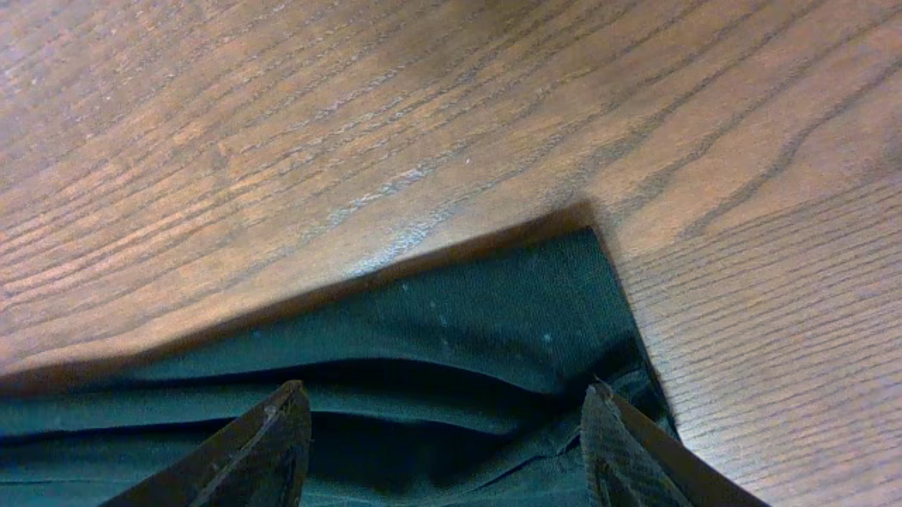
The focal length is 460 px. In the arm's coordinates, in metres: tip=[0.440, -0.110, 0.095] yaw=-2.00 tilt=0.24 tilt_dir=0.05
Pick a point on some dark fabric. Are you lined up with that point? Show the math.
Dark fabric: pixel (446, 364)
Going straight down, the gripper lands at: (474, 283)
Gap right in the picture ≈ -0.012 m
Gap up in the picture ≈ -0.039 m
Picture right, in the arm's axes = (cos(yaw), sin(yaw)) = (cos(-2.00), sin(-2.00)) = (-0.416, -0.909)
Picture up, in the arm's axes = (-sin(yaw), cos(yaw)) = (0.909, -0.416)
Move = gap right × picture right + gap up × picture up = -0.012 × (-0.416, -0.909) + (-0.039) × (0.909, -0.416) = (-0.030, 0.027) m
Target = tip + move = (0.440, -0.110) + (-0.030, 0.027) = (0.410, -0.083) m
Distance to move = √((-0.030)² + 0.027²) = 0.040 m
Lined up (within 0.02 m)? 0.040 ≥ 0.02, so no
